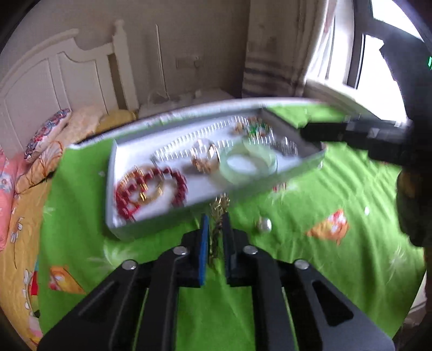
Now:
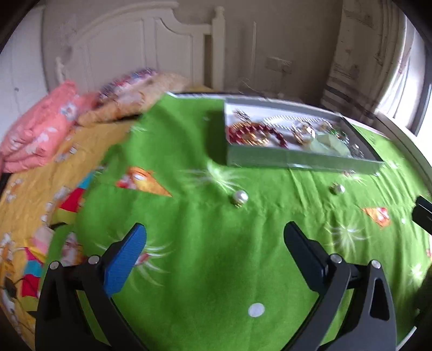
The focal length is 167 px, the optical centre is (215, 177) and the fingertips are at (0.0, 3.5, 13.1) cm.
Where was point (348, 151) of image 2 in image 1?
[275, 155]
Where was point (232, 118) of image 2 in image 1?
[124, 166]
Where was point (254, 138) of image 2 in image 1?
[147, 190]
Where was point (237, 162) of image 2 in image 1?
[132, 235]
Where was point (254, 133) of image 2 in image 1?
[147, 182]
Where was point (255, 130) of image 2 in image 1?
[145, 179]
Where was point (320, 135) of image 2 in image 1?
[234, 144]
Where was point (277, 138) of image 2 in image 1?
[175, 178]
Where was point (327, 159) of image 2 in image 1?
[240, 191]
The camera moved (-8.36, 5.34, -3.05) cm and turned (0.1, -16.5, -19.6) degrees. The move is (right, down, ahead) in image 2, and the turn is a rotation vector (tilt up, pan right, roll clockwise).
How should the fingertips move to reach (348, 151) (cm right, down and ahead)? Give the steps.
Same point in image 1: (275, 155)
Lens distortion: too large to triangulate
Depth ≈ 20.5 cm
Right of the camera ≈ 21.7 cm
Down from the camera ≈ -4.2 cm
Offset = (right, down, depth) - fingertips = (21.7, -4.2, 20.5) - (0.0, 3.5, 13.1) = (21.7, -7.7, 7.4) cm
Between the fingers? no
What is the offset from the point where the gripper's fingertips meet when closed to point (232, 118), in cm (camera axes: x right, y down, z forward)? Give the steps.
Same point in image 1: (124, 166)
Lens distortion: too large to triangulate
Depth ≈ 27.5 cm
Right of the camera ≈ 3.0 cm
Down from the camera ≈ -10.3 cm
Offset = (right, down, depth) - fingertips = (3.0, -10.3, 27.5) - (0.0, 3.5, 13.1) = (3.0, -13.8, 14.4) cm
Between the fingers? no
